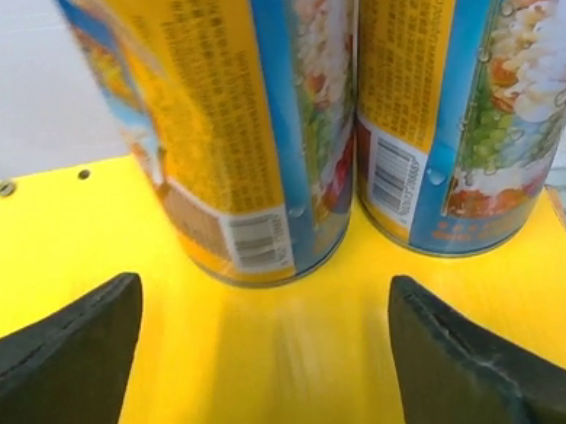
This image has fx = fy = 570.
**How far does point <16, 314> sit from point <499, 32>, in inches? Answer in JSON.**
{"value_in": 7.0}

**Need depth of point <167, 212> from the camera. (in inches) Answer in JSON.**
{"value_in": 7.1}

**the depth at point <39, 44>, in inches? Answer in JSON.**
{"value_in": 18.4}

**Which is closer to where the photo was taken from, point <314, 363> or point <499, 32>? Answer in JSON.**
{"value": "point <499, 32>"}

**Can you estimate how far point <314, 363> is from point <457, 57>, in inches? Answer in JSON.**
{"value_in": 4.1}

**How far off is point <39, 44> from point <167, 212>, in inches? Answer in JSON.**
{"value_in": 14.2}

